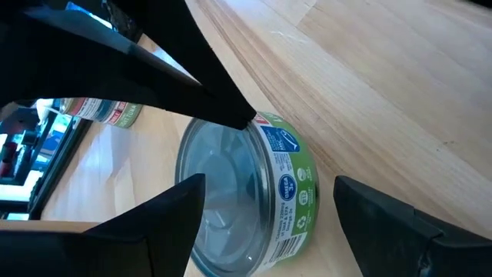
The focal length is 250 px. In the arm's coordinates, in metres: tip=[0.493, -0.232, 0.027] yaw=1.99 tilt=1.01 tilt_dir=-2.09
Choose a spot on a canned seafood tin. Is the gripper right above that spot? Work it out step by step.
Canned seafood tin: at (255, 161)
Spot straight below the gripper: (270, 184)
Offset right in the picture ≈ 0.002 m
Offset up in the picture ≈ 0.007 m
Picture right, in the arm's axes = (cos(yaw), sin(yaw)) = (cos(1.99), sin(1.99)) = (-0.407, 0.913)
Picture up, in the arm's axes = (-sin(yaw), cos(yaw)) = (-0.913, -0.407)
Move = offset right · picture right + offset up · picture up = 0.002 · (-0.407, 0.913) + 0.007 · (-0.913, -0.407) = (-0.007, -0.001) m
Goal = tip + move = (0.493, -0.232) + (-0.007, -0.001) = (0.486, -0.233) m
Length of the move = √((-0.007)² + (-0.001)²) = 0.007 m
Lined up (within 0.02 m)? 0.007 < 0.02, so yes
